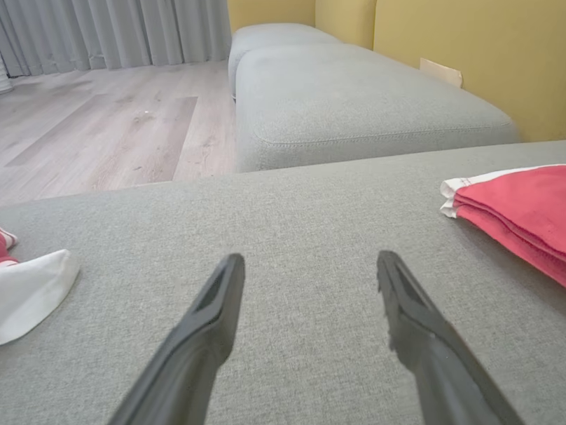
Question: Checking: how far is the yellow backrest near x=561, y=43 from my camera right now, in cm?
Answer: 59.3cm.

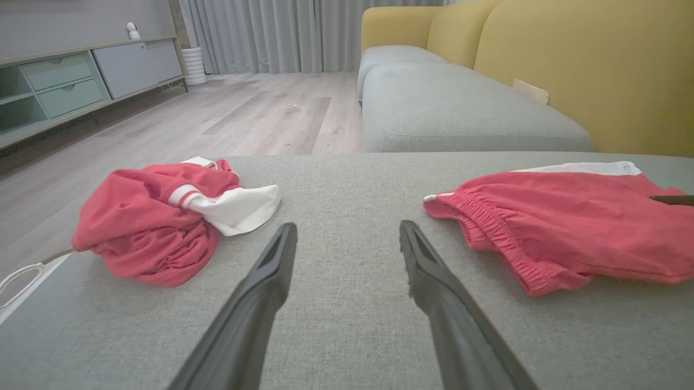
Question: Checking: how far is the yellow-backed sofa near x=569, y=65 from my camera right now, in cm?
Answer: 76.6cm.

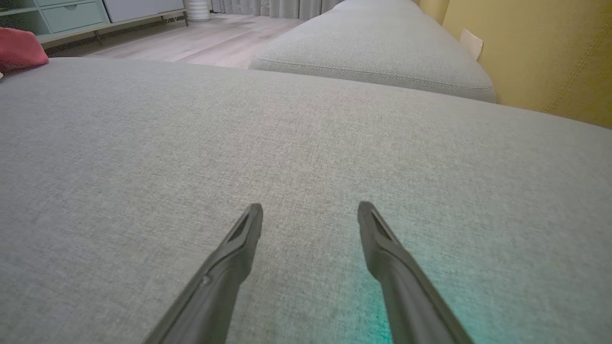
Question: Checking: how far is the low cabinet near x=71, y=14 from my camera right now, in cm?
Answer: 151.3cm.

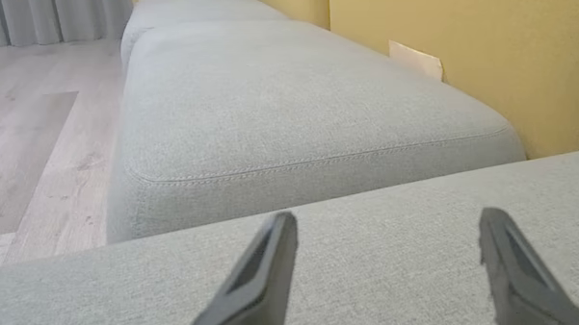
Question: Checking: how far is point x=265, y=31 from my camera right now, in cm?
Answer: 124.1cm.

